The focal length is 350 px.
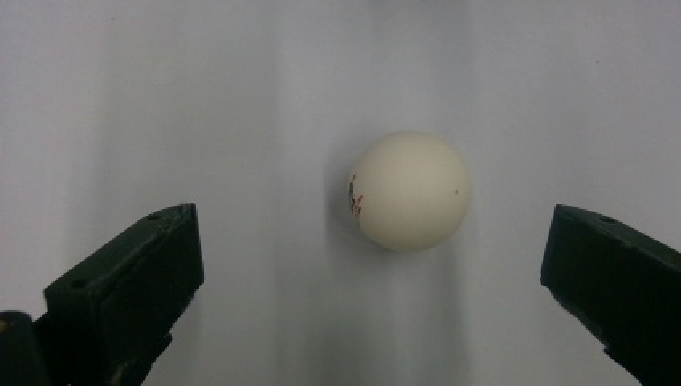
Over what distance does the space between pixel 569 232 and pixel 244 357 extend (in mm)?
119

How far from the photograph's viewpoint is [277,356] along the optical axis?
13.4 cm

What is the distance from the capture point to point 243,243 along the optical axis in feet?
0.462

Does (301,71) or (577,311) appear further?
(301,71)

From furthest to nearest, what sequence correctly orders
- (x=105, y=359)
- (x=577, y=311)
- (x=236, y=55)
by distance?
(x=236, y=55), (x=577, y=311), (x=105, y=359)

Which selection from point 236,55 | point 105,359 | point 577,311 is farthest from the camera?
point 236,55

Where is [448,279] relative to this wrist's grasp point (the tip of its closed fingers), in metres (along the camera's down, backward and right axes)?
(0.026, -0.022, 0.032)

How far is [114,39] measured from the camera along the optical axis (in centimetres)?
15.6

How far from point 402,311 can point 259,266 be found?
0.193 feet

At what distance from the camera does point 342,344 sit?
0.134 meters

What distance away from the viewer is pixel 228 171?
145 mm

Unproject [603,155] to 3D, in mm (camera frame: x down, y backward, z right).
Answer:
(-15, -139, 105)

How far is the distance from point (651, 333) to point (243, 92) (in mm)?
148

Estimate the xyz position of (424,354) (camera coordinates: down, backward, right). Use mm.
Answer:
(61, -132, 32)

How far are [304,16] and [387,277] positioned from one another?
0.384 feet

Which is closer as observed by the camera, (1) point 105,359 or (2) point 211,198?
(1) point 105,359

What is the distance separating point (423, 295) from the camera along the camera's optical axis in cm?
13.5

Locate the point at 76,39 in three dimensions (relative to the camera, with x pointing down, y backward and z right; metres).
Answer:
(-0.070, -0.157, -0.120)

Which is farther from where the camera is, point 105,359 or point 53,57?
point 53,57

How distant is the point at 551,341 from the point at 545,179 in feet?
0.204

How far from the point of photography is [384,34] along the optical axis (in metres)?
0.150

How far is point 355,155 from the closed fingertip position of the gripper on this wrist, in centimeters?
3.8

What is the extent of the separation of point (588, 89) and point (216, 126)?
0.156m

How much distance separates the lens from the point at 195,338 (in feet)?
0.448

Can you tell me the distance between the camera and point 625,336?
6.9 centimetres

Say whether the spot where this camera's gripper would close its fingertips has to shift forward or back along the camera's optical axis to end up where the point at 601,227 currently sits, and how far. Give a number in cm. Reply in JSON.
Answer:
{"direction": "back", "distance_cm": 4.0}

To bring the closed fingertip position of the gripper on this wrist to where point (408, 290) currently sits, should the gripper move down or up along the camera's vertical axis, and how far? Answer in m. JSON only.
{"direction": "down", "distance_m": 0.030}
